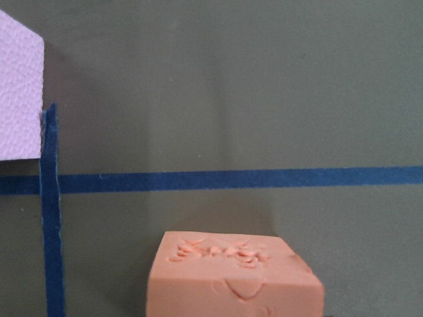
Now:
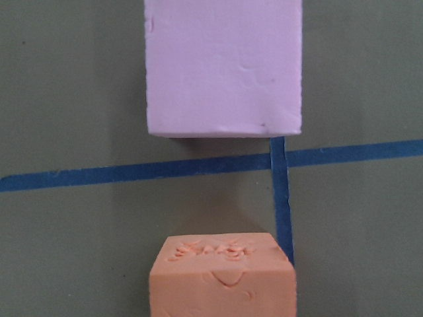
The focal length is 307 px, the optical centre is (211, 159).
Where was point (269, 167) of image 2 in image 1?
[38, 192]
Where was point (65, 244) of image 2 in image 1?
out of view
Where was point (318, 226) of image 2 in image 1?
[93, 262]
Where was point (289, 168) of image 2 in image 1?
[61, 194]
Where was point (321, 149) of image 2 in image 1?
[100, 175]
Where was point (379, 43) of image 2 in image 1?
[172, 58]
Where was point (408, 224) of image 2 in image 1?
hidden
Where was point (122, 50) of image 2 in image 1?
out of view
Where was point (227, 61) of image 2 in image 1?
out of view
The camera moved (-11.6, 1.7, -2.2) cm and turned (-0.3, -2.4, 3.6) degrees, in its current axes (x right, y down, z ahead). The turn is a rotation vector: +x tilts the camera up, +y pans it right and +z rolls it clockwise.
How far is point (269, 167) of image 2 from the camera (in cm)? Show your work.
Same point in image 1: (38, 192)
Lens distortion: small
Corrected for the turn = (38, 192) rotated by (0.3, 2.4, -3.6) degrees = (57, 200)
Parallax in x = 57 − 269 = -212 px
Pixels from centre = 57 − 211 = -154 px
Depth = (focal length × move right − pixels from centre × move ahead) / parallax = (307 × (-11.6) − (-154) × (-2.2)) / (-212) = (-3561.2 − 338.8) / (-212) = -3900 / (-212) = 18.4 cm
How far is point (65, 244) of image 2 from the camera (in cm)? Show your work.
Same point in image 1: out of view, so can't triangulate
Depth ≈ 18.3 cm
